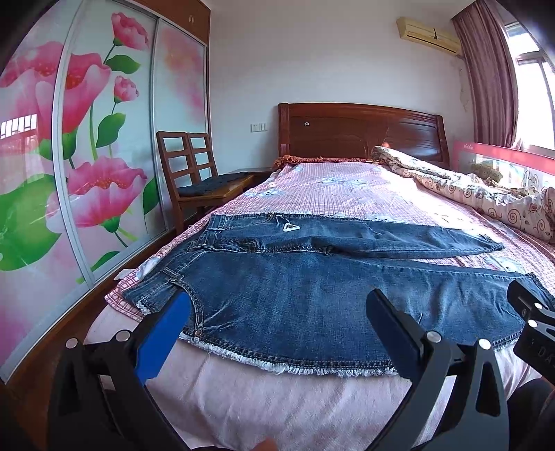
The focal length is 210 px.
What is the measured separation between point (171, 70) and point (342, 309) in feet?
6.670

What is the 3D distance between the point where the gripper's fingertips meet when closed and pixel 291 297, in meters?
0.152

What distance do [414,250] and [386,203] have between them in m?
0.419

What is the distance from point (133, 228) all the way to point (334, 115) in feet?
6.362

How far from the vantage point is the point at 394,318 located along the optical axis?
0.075 metres

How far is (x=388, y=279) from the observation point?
29.2 cm

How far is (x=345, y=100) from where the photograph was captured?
1726 mm

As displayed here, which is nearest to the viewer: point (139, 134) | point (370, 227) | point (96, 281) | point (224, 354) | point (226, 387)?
point (226, 387)

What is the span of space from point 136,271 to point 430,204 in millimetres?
992

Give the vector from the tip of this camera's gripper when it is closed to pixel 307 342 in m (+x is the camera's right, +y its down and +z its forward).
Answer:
(0.032, 0.082, 0.076)

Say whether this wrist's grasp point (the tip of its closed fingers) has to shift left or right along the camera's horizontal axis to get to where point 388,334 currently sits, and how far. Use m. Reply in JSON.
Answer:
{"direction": "right", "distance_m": 0.049}

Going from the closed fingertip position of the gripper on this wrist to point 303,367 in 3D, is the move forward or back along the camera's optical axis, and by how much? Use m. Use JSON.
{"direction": "forward", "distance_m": 0.050}

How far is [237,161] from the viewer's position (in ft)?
7.043

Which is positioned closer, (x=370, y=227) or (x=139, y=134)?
(x=370, y=227)

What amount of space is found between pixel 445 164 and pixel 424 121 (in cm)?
48.9

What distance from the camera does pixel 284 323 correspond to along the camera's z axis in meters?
0.233

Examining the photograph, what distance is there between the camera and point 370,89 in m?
1.624

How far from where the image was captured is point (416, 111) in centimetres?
157.7

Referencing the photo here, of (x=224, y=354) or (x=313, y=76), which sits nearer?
(x=224, y=354)

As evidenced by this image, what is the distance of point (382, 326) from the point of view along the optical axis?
0.274 feet

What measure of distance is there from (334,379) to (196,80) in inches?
94.88

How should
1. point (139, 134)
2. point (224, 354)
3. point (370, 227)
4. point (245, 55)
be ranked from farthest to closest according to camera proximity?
1. point (245, 55)
2. point (139, 134)
3. point (370, 227)
4. point (224, 354)

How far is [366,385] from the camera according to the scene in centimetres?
15.8

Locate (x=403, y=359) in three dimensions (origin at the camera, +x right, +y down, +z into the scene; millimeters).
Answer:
(49, 49, 62)

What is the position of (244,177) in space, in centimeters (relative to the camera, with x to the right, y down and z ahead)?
(-26.1, -44.1, 164.0)

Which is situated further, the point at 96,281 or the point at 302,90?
the point at 302,90

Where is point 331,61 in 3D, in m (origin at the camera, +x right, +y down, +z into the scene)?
(0.548, -1.718, 1.582)
